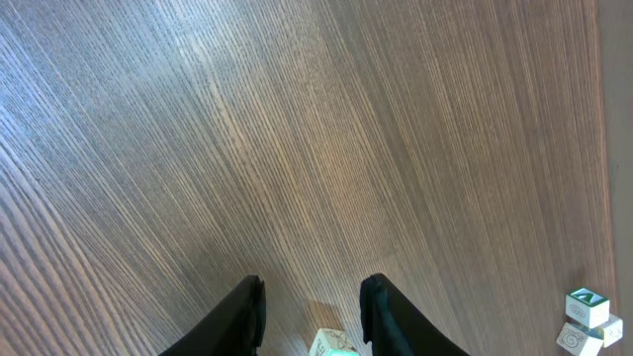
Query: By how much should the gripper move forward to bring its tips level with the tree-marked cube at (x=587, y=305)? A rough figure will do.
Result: 8in.
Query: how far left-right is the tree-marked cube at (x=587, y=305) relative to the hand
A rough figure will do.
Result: Right: 13in.
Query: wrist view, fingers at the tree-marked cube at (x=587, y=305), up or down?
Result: Down.
